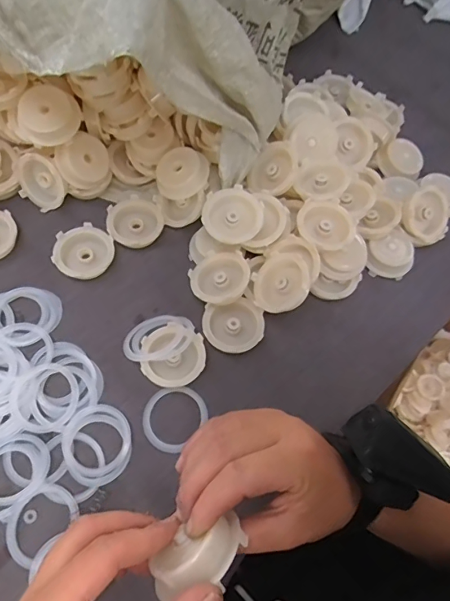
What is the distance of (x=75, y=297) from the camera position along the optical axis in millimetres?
403

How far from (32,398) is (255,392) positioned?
0.605 feet

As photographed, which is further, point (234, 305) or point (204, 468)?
point (234, 305)

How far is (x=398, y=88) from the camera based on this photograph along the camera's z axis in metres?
0.563

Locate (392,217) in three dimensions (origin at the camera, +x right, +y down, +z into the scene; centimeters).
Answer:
(16.7, -8.3, 43.8)

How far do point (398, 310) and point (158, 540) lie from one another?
0.320 meters

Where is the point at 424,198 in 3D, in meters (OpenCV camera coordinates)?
(0.198, -0.101, 0.437)

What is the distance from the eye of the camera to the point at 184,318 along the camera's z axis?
38.9cm

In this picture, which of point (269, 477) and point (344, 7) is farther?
point (344, 7)

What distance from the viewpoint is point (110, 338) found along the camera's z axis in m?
0.390

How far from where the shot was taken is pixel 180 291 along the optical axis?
0.415 metres

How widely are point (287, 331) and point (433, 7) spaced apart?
0.571m

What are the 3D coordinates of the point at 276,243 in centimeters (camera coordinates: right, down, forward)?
(4.8, -5.2, 40.7)

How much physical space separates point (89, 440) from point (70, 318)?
110 millimetres

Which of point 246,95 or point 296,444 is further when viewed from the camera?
point 246,95

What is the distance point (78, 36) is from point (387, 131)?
326mm

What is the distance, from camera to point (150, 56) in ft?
0.857

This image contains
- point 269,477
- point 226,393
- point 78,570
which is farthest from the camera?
point 226,393

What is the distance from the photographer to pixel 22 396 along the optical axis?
0.351 meters

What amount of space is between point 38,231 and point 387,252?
343 mm

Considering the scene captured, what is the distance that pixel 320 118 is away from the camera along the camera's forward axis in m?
0.447

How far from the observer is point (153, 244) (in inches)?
16.97

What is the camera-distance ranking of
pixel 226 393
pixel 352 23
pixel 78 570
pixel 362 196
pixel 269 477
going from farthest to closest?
pixel 352 23 > pixel 362 196 > pixel 226 393 > pixel 269 477 > pixel 78 570
